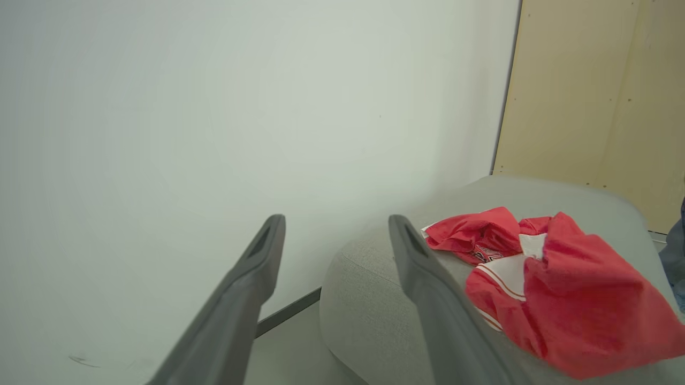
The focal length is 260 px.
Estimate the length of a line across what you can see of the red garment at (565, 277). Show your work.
True size ≈ 16.8 cm
Opposite edges: (516, 343), (597, 235)
Size in pixels = √((597 - 516)² + (343 - 235)²) = 135 px
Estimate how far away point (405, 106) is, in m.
1.02
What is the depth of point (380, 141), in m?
0.97
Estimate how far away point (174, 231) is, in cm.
56.2
